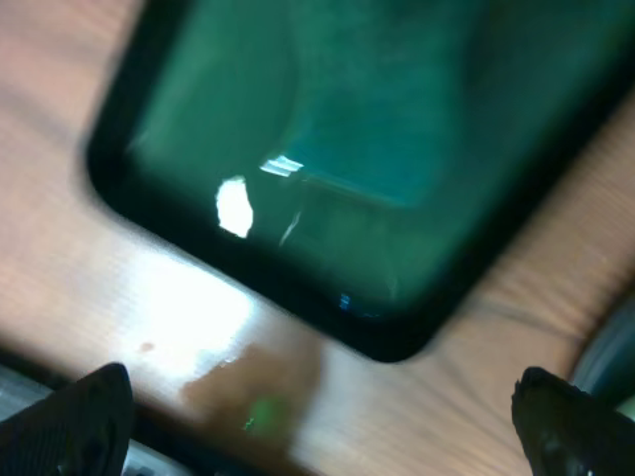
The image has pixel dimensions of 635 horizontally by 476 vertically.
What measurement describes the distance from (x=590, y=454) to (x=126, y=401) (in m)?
0.092

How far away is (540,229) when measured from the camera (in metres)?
0.229

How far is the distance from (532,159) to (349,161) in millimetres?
95

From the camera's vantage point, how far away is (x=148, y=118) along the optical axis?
0.217 metres

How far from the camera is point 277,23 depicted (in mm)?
197

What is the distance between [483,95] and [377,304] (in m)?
0.125

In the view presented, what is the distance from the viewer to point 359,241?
0.235 metres

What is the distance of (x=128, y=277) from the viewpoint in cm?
25.5

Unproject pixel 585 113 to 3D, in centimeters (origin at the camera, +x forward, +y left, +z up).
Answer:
(20.5, -13.0, 6.1)

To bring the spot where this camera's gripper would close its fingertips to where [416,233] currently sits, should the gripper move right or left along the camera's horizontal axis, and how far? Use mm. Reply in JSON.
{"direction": "right", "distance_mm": 53}

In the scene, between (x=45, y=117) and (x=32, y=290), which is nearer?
(x=45, y=117)

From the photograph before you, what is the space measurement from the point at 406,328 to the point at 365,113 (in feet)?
0.426

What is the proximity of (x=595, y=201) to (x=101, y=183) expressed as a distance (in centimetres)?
26.2

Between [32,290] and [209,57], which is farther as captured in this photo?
[32,290]

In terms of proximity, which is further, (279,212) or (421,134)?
(279,212)

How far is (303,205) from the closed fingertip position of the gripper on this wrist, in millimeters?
144

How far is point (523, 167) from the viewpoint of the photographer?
0.708 ft

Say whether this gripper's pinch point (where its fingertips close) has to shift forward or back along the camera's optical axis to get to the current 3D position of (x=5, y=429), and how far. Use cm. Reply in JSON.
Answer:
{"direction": "back", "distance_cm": 3.1}

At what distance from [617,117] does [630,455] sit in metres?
0.198

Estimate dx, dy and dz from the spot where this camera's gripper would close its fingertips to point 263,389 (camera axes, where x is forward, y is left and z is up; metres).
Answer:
(0.185, 0.035, -0.065)

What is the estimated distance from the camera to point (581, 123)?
8.15 inches

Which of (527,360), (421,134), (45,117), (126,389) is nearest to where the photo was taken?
(126,389)

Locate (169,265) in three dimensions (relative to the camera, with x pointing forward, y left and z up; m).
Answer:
(0.250, 0.085, -0.016)

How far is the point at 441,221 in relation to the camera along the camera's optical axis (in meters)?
0.229

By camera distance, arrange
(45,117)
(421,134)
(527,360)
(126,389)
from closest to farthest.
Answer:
(126,389)
(421,134)
(45,117)
(527,360)

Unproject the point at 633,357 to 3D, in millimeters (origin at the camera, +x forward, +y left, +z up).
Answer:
(245, -184, -70)

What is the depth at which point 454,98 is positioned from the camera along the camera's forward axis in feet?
0.626
